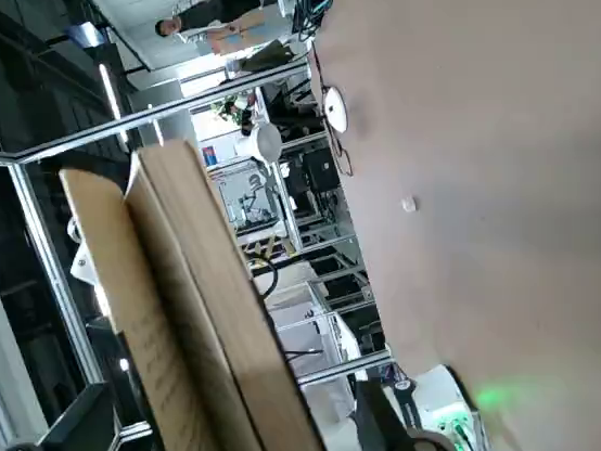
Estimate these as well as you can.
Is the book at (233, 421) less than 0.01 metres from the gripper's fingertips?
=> no
